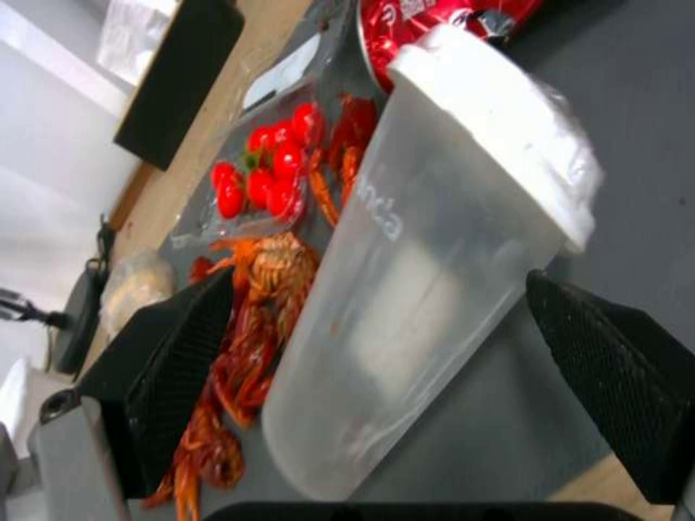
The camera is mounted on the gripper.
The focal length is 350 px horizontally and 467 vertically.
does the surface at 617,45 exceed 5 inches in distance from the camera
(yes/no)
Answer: yes
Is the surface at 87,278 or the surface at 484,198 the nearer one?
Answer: surface at 484,198
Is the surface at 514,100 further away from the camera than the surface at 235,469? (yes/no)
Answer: no
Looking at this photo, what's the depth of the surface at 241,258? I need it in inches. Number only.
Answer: 11.1
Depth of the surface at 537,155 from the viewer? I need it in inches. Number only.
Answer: 4.1
